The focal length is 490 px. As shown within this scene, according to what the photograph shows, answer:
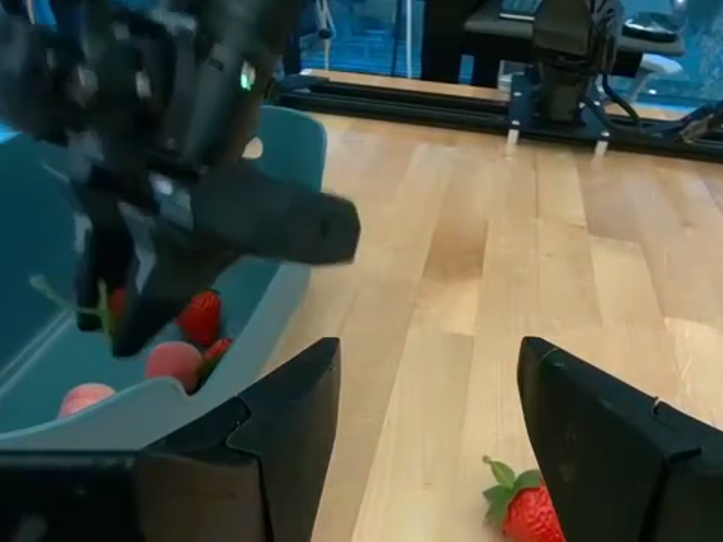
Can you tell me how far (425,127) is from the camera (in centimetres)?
63.4

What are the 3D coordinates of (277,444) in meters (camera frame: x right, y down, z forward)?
(-0.011, 0.023, 0.066)

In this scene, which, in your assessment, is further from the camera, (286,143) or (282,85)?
(282,85)

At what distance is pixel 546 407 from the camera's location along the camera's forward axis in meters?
0.09

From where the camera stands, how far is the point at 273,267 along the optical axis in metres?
0.40

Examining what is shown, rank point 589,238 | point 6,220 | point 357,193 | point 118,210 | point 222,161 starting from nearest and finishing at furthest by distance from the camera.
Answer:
point 222,161
point 118,210
point 6,220
point 589,238
point 357,193

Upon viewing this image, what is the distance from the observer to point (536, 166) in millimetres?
550

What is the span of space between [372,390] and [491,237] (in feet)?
0.67

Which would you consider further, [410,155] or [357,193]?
[410,155]

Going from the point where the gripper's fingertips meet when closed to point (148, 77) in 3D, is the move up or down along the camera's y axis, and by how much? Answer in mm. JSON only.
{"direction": "up", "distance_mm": 87}

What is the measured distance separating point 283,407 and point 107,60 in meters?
0.15

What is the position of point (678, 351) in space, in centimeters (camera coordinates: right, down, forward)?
(22.6, 5.7, 33.2)

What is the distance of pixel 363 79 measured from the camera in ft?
2.42

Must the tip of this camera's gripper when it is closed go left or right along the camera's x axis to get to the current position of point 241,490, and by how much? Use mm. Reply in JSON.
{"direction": "left", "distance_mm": 30}

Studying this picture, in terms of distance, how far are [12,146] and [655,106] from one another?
73.0cm

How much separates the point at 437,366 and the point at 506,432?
0.06 metres

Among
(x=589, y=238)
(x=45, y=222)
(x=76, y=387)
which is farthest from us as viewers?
(x=589, y=238)

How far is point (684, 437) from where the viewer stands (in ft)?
0.19

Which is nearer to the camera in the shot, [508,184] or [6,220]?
[6,220]

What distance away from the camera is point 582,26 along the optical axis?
49.9cm

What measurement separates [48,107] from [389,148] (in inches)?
17.63

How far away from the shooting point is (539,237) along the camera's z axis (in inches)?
17.39

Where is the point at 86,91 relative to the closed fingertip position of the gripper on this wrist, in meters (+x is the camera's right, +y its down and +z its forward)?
(-0.106, -0.079, 0.055)

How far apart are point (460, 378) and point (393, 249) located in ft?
0.48

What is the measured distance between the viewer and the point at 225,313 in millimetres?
361

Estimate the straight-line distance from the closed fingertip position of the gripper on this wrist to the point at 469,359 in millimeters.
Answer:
231

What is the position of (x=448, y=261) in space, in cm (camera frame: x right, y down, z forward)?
(7.4, -0.8, 41.3)
